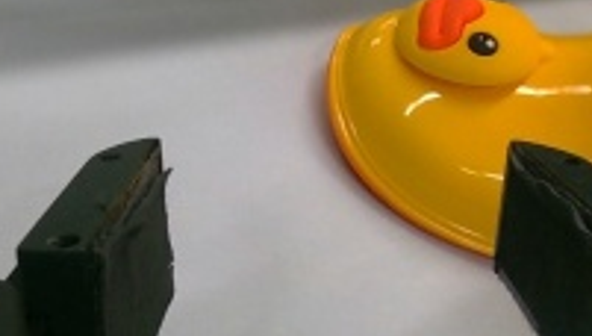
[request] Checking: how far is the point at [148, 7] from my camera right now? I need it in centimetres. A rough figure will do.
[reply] It's roughly 22 centimetres from the lens.
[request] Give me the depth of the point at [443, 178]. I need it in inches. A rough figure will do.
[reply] 8 inches from the camera.
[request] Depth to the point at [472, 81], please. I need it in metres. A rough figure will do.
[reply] 0.20 metres, roughly.
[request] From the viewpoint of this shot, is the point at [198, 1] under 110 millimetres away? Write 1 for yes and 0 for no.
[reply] 0
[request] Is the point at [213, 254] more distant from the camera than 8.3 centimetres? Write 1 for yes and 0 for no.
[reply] 1
